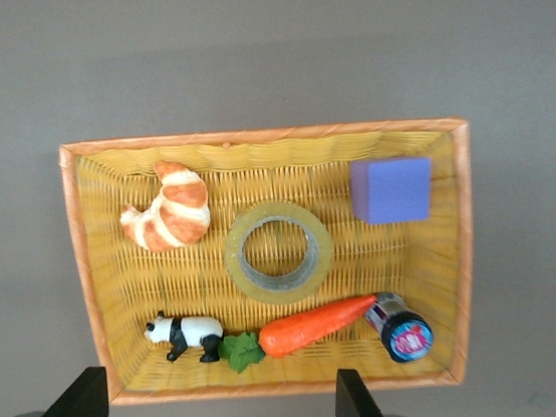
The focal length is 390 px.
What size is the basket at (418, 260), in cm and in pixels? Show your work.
Physical size ≈ 39.8 cm
Edge pixels: (80, 272), (470, 249)
Size in the image = √((470 - 80)² + (272 - 249)²) = 391 px
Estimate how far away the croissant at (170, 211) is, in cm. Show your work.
Physical size ≈ 9.6 cm
Edge pixels: (145, 248), (197, 174)
Size in the image = √((197 - 145)² + (248 - 174)²) = 90 px
Depth = focal length × physical size / size in the image = 390 × 9.6 / 90 = 41.6 cm
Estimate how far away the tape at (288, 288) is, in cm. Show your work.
Physical size ≈ 11.3 cm
Edge pixels: (225, 253), (332, 253)
Size in the image = 332 - 225 = 107 px
Depth = focal length × physical size / size in the image = 390 × 11.3 / 107 = 41.2 cm
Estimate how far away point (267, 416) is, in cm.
50.9
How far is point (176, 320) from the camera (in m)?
0.452
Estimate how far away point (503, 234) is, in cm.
46.0
